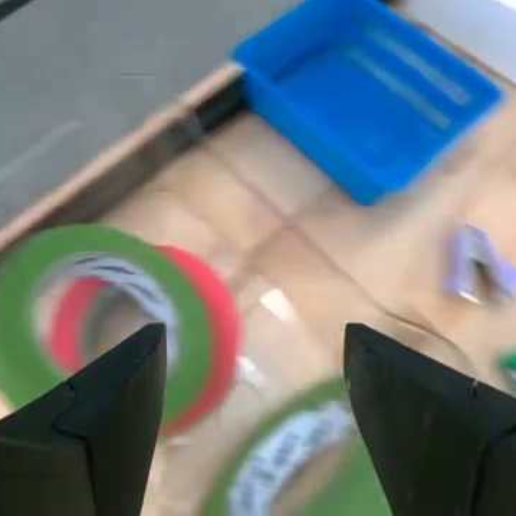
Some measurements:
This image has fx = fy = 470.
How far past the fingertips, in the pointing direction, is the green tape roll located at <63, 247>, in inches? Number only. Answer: 5.6
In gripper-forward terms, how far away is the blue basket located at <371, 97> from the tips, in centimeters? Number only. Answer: 29.9
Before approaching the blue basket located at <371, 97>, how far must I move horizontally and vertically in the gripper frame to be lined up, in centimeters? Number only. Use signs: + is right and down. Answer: (11.4, -5.3)
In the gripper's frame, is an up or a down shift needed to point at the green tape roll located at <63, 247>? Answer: down
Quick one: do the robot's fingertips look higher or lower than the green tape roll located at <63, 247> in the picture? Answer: lower
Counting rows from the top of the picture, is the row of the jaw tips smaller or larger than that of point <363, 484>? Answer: smaller
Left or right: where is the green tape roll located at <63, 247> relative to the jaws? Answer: left
